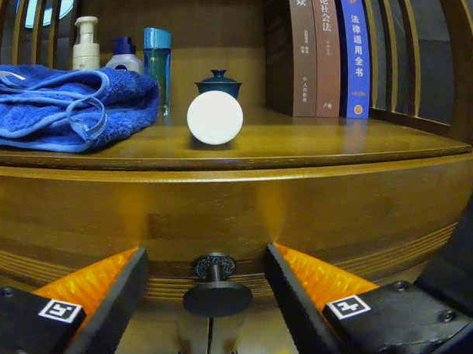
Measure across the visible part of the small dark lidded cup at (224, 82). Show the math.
True size: about 5.9 cm
Edges: (202, 80), (241, 85)
Size in the image = sqrt((241 - 202)^2 + (85 - 80)^2) = 39 px
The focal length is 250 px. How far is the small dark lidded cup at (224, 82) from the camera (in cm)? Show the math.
Depth = focal length * true size / size in the image = 250 * 5.9 / 39 = 37.8 cm
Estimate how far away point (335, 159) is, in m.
0.14
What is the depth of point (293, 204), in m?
0.12
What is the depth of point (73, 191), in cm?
11.9
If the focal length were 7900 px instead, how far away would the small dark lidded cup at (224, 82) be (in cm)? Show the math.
Depth = focal length * true size / size in the image = 7900 * 5.9 / 39 = 1195.1 cm
